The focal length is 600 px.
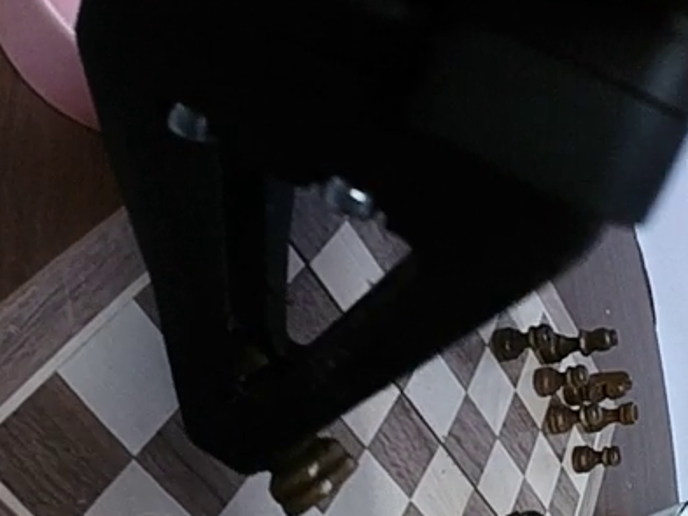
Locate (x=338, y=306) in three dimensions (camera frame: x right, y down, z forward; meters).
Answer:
(-0.002, 0.017, 0.207)

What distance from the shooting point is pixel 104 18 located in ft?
0.20

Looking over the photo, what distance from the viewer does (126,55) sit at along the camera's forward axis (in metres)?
0.06

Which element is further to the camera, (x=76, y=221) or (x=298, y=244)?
(x=298, y=244)

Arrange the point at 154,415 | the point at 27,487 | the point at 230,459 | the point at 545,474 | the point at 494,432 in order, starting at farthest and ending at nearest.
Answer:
1. the point at 545,474
2. the point at 494,432
3. the point at 154,415
4. the point at 27,487
5. the point at 230,459

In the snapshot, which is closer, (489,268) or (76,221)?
(489,268)

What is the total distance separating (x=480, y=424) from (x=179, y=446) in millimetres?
143

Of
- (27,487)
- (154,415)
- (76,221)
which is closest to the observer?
(27,487)

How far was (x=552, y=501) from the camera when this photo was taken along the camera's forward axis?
0.915 ft

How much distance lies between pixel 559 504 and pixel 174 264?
0.27m

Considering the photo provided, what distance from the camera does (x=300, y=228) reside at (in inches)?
8.02

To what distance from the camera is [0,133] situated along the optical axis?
0.16 metres

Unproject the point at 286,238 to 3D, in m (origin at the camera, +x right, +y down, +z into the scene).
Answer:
(-0.011, -0.004, 0.111)

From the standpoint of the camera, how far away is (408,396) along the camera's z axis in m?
0.22

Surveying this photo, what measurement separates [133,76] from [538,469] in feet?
0.90

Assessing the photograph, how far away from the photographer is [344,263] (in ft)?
0.70

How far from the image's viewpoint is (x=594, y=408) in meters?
0.29

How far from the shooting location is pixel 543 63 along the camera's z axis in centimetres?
3.4

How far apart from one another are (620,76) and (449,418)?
21.9 centimetres

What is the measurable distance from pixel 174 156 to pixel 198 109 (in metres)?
0.01

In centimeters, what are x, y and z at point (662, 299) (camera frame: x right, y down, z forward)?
(33.3, 4.6, 56.1)

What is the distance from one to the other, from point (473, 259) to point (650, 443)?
51.3 cm

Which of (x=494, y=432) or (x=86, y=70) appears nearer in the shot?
(x=86, y=70)
